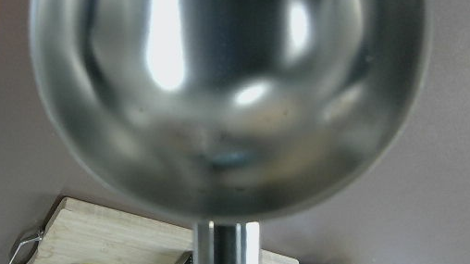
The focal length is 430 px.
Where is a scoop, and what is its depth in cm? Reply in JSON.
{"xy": [229, 43], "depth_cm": 11.7}
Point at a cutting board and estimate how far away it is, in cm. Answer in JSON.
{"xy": [139, 248], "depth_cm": 50.8}
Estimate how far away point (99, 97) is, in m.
0.112
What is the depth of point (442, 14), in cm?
34.9
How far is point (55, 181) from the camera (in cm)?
44.4
